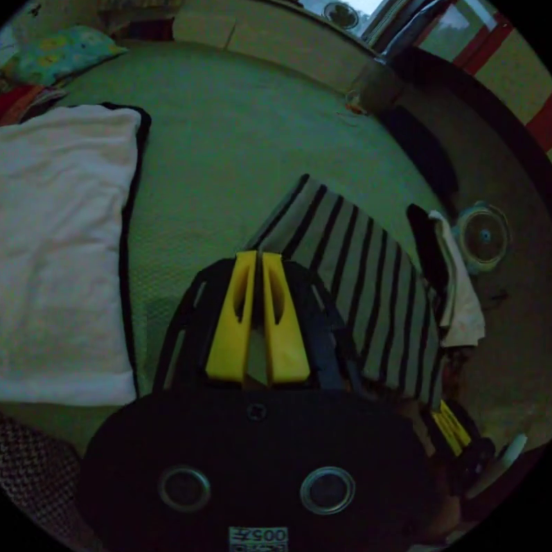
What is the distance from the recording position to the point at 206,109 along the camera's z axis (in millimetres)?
472

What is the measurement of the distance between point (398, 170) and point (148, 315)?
4.474ft

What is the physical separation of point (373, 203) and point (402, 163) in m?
0.86

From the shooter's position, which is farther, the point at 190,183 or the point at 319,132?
the point at 319,132

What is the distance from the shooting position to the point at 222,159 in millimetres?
413

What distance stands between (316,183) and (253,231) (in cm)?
27.3

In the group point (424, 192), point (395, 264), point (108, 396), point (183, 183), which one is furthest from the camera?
point (424, 192)

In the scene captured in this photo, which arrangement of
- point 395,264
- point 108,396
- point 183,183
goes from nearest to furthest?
point 108,396
point 183,183
point 395,264

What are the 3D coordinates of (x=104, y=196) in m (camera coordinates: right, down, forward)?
(-0.276, -0.127, 0.222)

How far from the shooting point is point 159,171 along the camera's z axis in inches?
13.23

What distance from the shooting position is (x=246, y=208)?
391 mm

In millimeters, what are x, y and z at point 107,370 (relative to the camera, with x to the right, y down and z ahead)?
(-254, 150, 206)

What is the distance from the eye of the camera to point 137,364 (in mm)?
240

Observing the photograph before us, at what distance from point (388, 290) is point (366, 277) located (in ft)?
0.28

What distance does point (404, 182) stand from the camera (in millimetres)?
905

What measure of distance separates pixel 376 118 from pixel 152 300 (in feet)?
7.75

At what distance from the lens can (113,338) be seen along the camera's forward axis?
0.22 meters

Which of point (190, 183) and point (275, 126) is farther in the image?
point (275, 126)

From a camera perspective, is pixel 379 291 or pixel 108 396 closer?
pixel 108 396

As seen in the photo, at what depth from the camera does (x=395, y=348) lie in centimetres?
42.9

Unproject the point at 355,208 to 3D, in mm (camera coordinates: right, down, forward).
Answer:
(237, -195, 528)

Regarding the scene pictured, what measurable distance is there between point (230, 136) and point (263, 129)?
15.1 cm

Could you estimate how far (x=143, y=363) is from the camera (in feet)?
0.80
